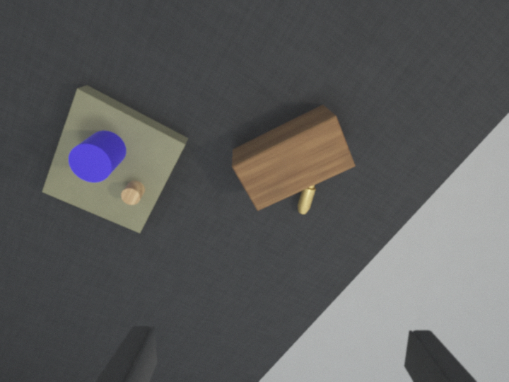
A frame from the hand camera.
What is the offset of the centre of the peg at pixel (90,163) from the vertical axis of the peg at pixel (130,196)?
4.7 cm.
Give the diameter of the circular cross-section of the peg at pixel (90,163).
3.4 cm.
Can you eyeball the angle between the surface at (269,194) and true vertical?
90 degrees.
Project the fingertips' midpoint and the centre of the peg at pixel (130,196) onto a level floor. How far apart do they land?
12.5 cm.
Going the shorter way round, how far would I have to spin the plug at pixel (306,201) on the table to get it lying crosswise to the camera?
79 degrees.
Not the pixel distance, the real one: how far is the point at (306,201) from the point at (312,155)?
7.4 cm.
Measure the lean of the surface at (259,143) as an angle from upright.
0 degrees.
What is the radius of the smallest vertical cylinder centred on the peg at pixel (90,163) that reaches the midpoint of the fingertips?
13.9 cm.
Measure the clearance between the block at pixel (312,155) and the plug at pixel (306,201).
1.0 cm.
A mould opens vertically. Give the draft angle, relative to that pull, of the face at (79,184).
90 degrees.
